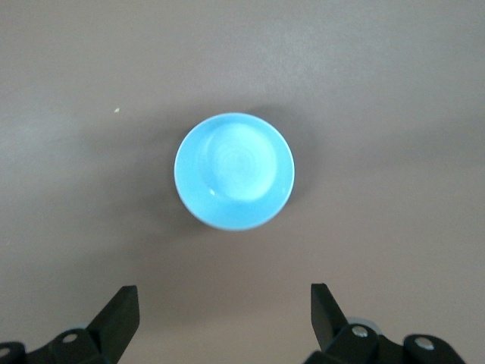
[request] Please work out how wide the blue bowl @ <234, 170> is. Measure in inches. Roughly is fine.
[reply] Roughly 5 in.
